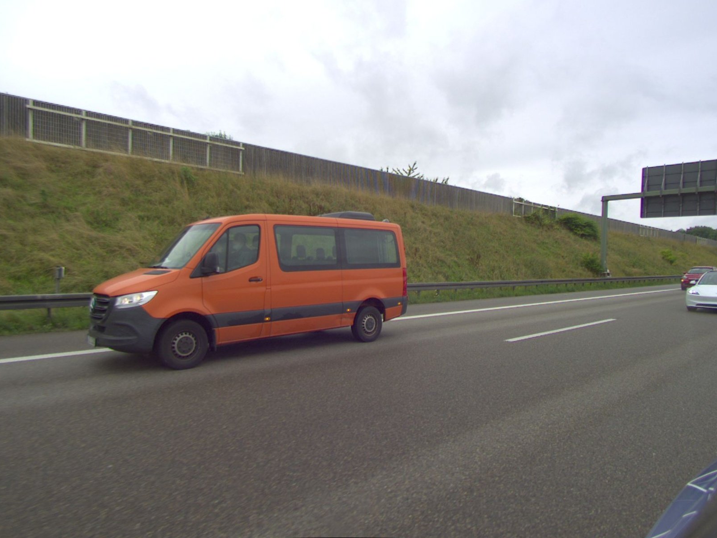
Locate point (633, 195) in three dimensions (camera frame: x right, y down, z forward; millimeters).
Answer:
(23965, -6194, 39456)

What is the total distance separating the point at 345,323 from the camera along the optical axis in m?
8.33

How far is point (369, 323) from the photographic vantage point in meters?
8.78

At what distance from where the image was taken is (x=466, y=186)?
138ft

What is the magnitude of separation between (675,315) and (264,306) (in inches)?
510

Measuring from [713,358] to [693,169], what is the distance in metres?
37.8

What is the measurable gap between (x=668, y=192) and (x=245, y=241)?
41.7 metres

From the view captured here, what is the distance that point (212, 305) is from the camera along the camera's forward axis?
6488 millimetres

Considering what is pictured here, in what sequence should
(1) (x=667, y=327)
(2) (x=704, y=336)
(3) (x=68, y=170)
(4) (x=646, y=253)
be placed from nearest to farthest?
(2) (x=704, y=336) < (1) (x=667, y=327) < (3) (x=68, y=170) < (4) (x=646, y=253)

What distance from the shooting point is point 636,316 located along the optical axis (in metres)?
13.4

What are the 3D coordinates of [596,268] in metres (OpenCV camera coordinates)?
(21.46, -0.07, 40.92)

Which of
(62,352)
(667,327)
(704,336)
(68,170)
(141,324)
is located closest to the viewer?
(141,324)

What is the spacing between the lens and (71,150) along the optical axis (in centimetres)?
1921

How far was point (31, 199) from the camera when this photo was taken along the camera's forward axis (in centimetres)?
1562

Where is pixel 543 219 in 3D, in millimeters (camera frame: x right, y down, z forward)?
(19783, -5091, 48290)

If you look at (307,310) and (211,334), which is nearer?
(211,334)

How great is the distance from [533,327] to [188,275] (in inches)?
325

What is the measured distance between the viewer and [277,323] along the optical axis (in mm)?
7294

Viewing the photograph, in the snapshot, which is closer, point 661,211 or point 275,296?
point 275,296

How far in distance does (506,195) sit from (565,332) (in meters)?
39.1

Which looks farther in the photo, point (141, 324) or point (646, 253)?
point (646, 253)

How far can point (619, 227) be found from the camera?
2718 inches

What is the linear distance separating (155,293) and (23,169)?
49.6 feet
